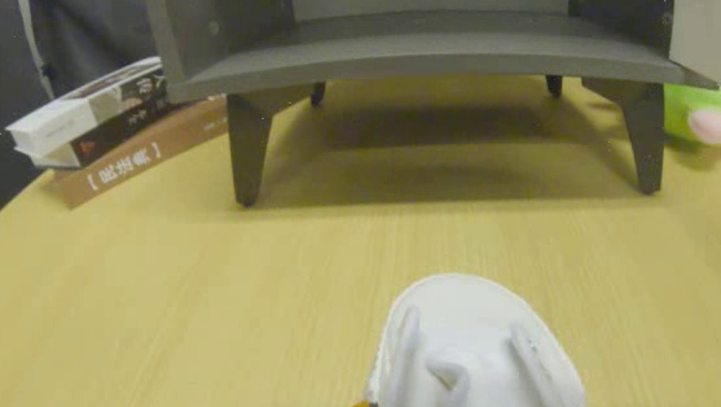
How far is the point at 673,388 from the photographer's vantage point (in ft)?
0.48

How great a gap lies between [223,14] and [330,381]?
31.8 centimetres

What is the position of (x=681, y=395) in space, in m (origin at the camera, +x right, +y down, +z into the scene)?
(0.156, 0.102, 0.141)

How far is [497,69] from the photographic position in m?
0.24

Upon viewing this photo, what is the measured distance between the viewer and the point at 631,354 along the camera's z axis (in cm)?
17.3

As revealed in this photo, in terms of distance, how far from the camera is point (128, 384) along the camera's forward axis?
19.4 cm

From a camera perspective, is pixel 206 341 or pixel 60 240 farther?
pixel 60 240

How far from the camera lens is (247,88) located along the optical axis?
0.27 meters

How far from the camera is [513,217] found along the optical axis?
0.30 meters

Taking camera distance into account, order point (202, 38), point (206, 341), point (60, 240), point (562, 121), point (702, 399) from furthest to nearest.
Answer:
point (562, 121)
point (60, 240)
point (202, 38)
point (206, 341)
point (702, 399)

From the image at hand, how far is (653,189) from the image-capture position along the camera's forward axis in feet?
0.98

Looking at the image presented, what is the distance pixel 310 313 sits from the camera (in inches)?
9.27

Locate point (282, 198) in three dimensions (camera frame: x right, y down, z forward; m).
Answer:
(-0.066, -0.005, 0.359)

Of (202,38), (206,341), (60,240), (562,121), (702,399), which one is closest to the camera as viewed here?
(702,399)

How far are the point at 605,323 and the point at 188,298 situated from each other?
0.26m

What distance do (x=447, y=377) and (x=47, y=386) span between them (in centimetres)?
24.7

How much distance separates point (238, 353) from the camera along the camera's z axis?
21.1 centimetres

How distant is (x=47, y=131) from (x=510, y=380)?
47.8 cm

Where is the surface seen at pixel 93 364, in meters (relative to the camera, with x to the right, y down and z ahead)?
(-0.169, 0.107, 0.208)

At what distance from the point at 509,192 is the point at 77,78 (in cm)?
87.6

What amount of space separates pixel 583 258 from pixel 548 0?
0.41 meters

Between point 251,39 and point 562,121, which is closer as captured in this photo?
point 251,39

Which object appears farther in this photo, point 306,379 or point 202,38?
point 202,38
